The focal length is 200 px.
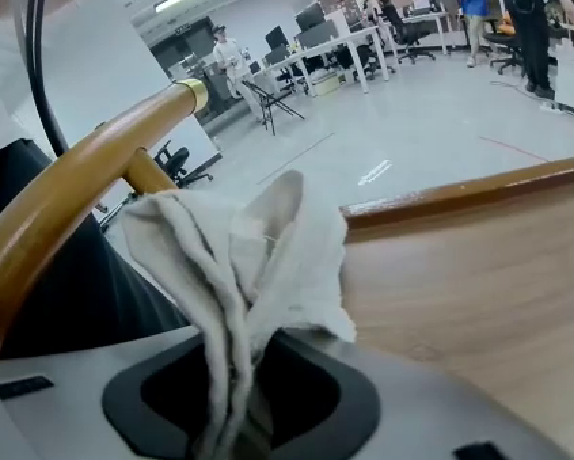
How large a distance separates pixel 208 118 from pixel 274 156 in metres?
3.755

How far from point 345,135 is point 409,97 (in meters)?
0.978

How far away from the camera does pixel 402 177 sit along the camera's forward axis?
1181mm

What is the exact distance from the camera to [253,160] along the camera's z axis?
223.4cm

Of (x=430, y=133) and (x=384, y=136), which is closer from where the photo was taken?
(x=430, y=133)

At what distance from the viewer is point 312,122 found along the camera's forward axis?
2359 mm

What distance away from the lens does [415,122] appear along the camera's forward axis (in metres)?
1.524

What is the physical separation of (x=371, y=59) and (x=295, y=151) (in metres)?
2.337

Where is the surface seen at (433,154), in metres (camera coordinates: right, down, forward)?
(0.976, -0.483, 1.199)

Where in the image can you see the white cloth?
(240, 267)

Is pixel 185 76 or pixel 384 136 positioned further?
pixel 185 76

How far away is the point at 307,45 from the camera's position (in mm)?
2422

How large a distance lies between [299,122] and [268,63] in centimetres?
220.5

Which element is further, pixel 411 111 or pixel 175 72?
pixel 175 72

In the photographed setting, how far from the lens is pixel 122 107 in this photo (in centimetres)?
187.0

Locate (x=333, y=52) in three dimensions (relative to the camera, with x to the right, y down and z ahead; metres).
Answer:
(0.893, -2.955, 2.825)

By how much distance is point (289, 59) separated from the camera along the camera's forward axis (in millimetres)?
2771

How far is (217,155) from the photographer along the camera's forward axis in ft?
9.442
